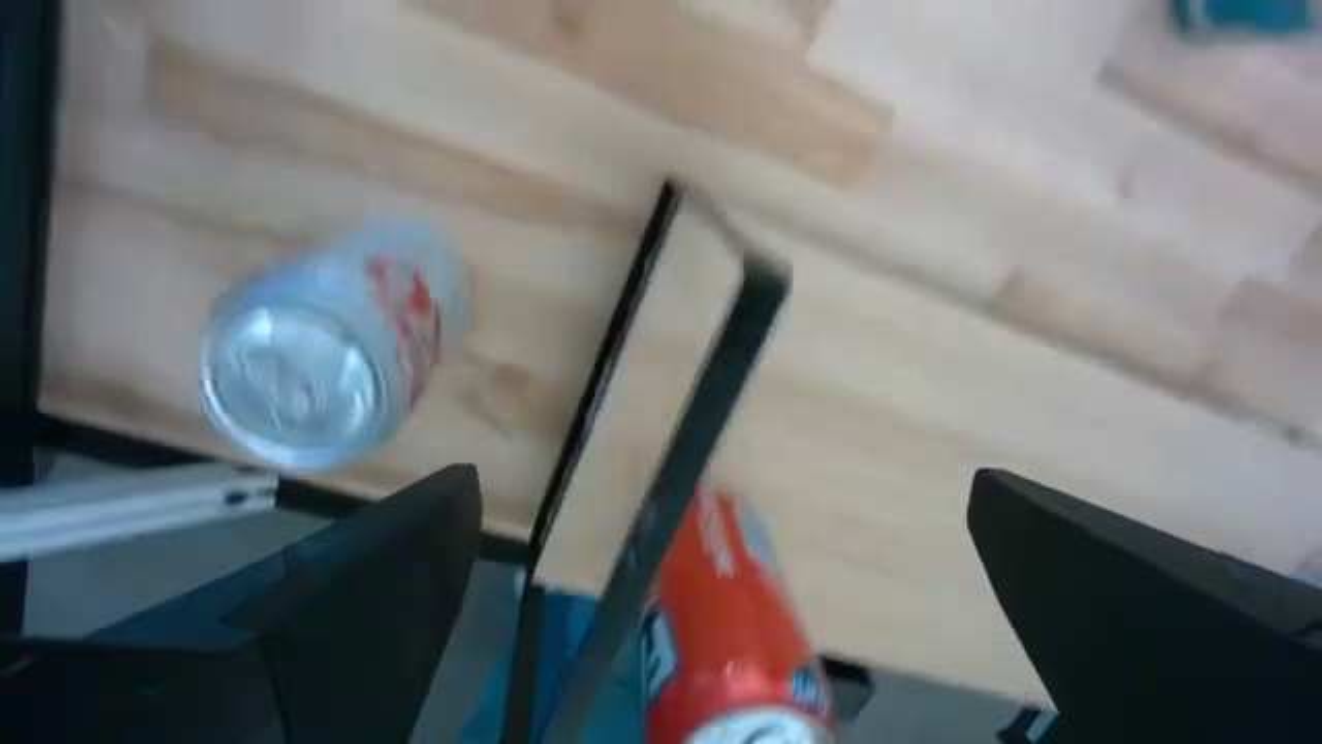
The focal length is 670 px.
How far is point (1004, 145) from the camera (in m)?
0.312
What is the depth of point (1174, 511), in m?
0.348
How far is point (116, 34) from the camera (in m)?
0.266
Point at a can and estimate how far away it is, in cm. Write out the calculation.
Location: (333, 331)
Endpoints: (299, 255), (380, 443)
Size in the image = √((380 - 299)² + (443 - 255)²) = 205 px
Actual size ≈ 6.3 cm
Distance from the camera = focal length · actual size / size in the image = 670 · 6.3 / 205 = 20.6 cm
